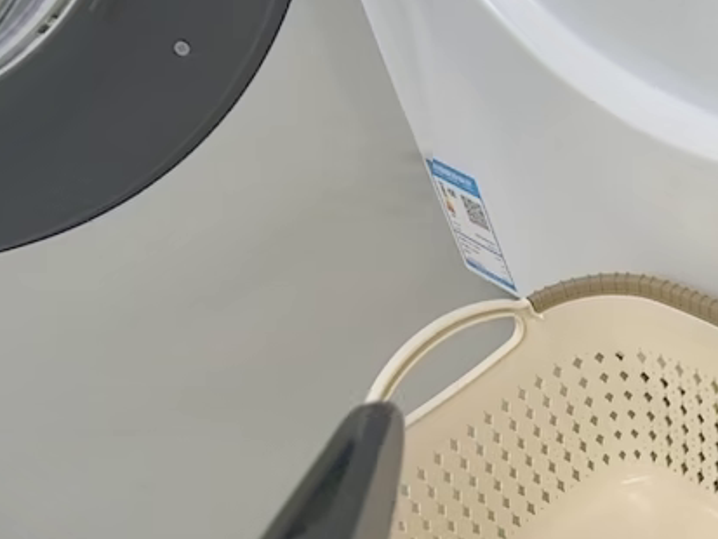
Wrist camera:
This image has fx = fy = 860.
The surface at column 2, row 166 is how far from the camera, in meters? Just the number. 0.470
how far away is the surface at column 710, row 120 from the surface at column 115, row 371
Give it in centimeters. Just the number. 56.5
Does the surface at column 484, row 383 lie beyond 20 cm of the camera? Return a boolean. true
